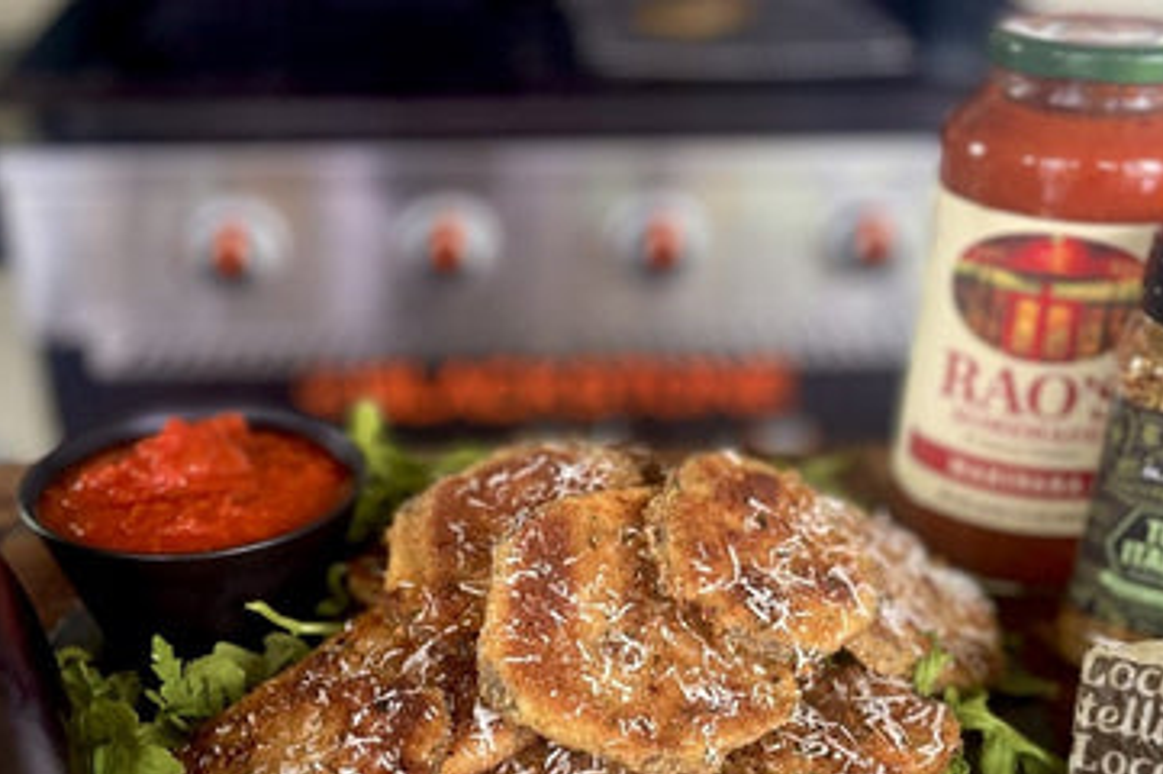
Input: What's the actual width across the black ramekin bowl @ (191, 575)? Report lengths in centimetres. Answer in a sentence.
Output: To fit around the black ramekin bowl @ (191, 575), the fingers should spread 8.4cm.
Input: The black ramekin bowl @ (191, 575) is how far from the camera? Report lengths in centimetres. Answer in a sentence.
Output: Measured from the camera, the black ramekin bowl @ (191, 575) is 68.0cm away.
